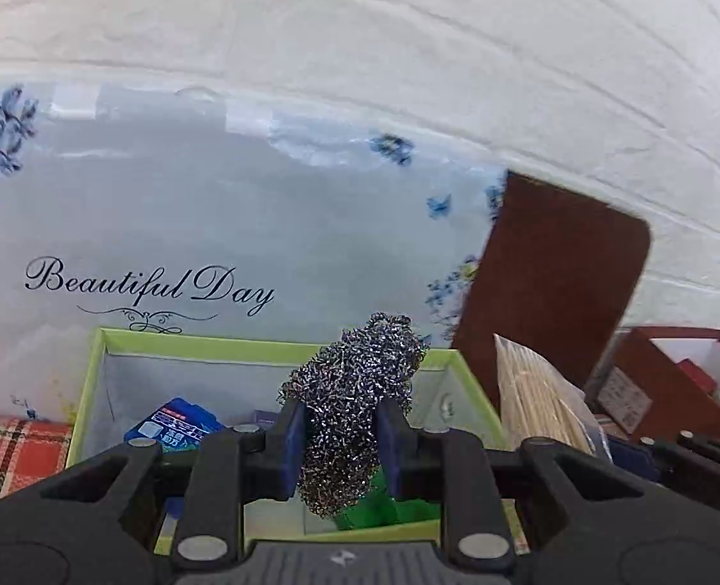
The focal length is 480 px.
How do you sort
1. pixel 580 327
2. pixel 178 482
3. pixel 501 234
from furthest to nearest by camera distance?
pixel 580 327 → pixel 501 234 → pixel 178 482

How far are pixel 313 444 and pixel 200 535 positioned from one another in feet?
0.28

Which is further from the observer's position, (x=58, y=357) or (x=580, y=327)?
(x=580, y=327)

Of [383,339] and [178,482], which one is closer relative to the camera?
[178,482]

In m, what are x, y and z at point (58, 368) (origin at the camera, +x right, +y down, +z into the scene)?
(-0.226, 0.058, 0.304)

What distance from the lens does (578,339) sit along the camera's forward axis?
1.483 feet

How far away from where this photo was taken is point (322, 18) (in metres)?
0.27

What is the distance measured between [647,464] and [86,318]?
0.35 metres

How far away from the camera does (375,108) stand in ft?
1.01

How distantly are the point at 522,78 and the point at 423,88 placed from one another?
8.4cm

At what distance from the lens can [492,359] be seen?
0.42 meters

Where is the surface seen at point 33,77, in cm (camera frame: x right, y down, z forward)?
(-20.2, -13.4, 22.3)

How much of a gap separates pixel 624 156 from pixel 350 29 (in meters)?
0.28

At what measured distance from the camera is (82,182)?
248mm

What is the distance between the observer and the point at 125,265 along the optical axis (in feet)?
0.93

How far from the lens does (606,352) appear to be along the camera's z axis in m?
0.52

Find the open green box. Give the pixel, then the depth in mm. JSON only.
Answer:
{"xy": [278, 352], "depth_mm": 343}

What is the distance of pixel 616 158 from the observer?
0.39m
